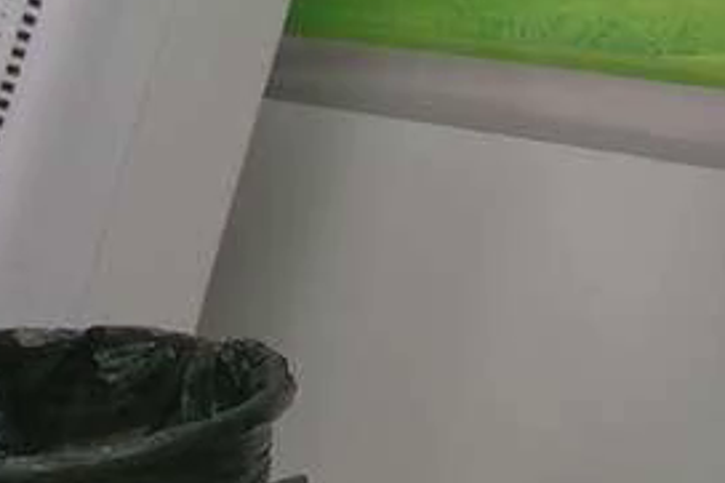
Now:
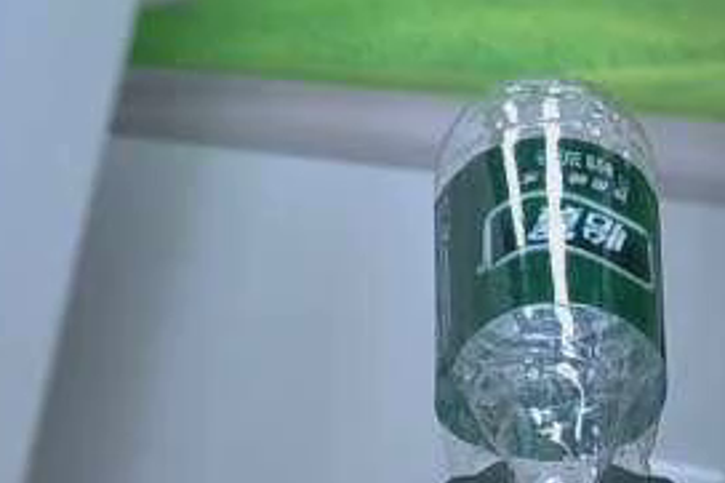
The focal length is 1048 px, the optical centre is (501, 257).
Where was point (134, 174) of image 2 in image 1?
[286, 136]
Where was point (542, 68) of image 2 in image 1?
[676, 48]
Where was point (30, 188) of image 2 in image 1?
[196, 135]
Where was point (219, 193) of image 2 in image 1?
[361, 155]
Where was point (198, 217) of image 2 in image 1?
[340, 177]
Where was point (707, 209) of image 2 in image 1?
out of view
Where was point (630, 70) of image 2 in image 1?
out of view
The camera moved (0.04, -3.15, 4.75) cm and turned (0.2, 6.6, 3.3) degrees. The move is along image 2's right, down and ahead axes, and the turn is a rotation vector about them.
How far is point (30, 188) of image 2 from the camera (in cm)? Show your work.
Same point in image 1: (196, 135)
Lens distortion: small
With the camera's turn undone = (196, 135) rotated by (-0.2, -6.6, -3.3) degrees = (53, 156)
Disparity in y = 156 - 188 = -32 px
Pixels from centre = 156 - 257 = -101 px
Depth = (focal length * move down - pixels from centre * move ahead) / disparity = (1048 * (-3.15) - (-101) * 4.75) / (-32) = (-3301.2 - (-479.75)) / (-32) = -2821.45 / (-32) = 88.2 cm
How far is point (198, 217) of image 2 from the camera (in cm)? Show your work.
Same point in image 1: (340, 177)
Lens distortion: small
With the camera's turn undone = (340, 177) rotated by (-0.2, -6.6, -3.3) degrees = (209, 192)
Disparity in y = 192 - 217 = -25 px
Pixels from centre = 192 - 257 = -65 px
Depth = (focal length * move down - pixels from centre * move ahead) / disparity = (1048 * (-3.15) - (-65) * 4.75) / (-25) = (-3301.2 - (-308.75)) / (-25) = -2992.45 / (-25) = 119.7 cm
